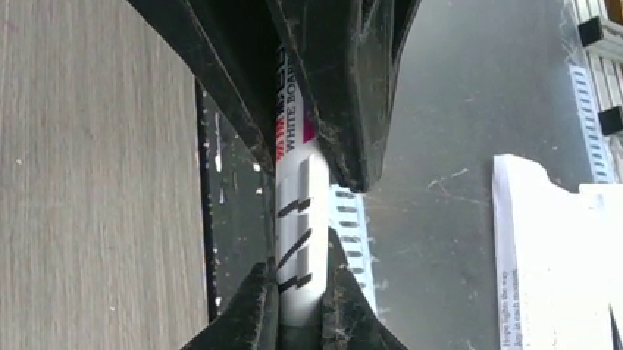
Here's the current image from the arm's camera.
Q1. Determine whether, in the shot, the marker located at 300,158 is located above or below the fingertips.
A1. above

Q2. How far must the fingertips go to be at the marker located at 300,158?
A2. 4.2 cm

